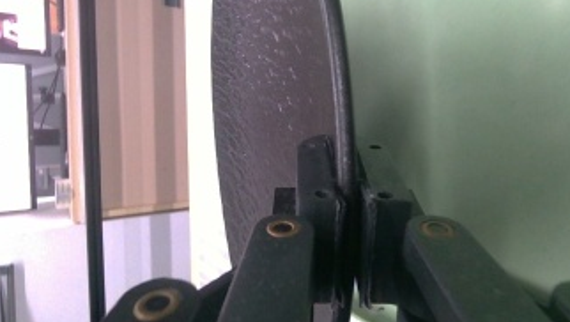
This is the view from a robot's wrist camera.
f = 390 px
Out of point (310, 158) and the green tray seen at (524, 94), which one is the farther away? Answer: green tray seen at (524, 94)
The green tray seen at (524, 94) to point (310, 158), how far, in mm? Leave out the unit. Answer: 99
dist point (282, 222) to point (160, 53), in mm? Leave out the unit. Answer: 1623
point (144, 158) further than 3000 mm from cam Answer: No
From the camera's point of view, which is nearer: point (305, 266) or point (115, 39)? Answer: point (305, 266)
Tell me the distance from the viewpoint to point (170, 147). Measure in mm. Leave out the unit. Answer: 1562
